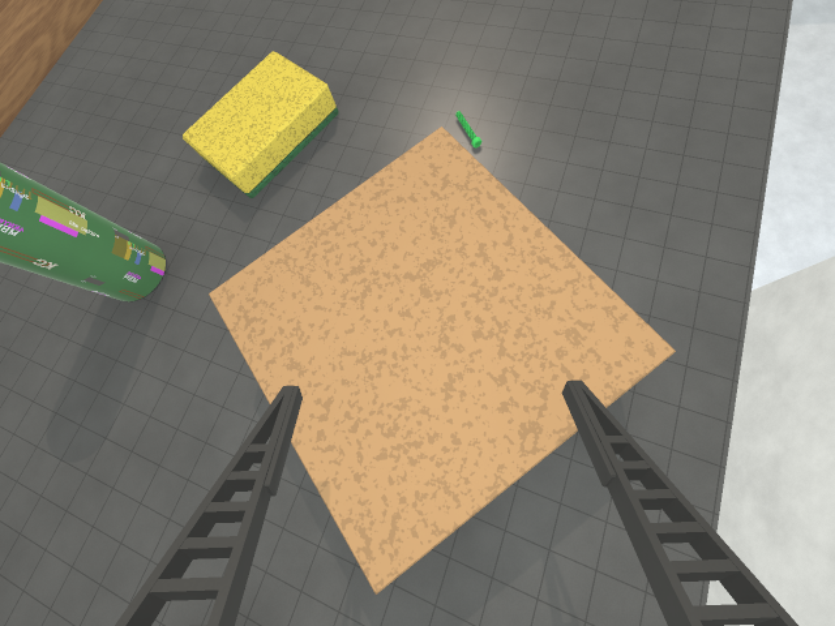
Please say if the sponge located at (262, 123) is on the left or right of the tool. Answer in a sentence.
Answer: I'd say left.
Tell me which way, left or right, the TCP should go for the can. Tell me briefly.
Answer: My answer: left.
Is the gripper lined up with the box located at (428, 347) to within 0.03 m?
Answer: Yep.
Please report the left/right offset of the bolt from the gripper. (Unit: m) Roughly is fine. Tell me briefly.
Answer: Something like 0.04 m right.
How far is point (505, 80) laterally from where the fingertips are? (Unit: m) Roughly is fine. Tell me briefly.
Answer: For point (505, 80): 0.08 m right.
